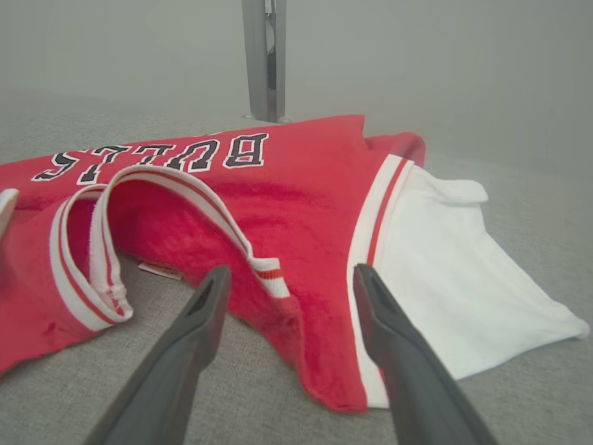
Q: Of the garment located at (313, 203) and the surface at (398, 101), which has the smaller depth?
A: the garment located at (313, 203)
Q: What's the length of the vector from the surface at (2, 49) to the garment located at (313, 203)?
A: 100.0 cm
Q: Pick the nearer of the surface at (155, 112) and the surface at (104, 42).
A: the surface at (155, 112)
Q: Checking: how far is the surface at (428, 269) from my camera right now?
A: 16.2 cm
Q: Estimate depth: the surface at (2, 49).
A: 72.1 cm
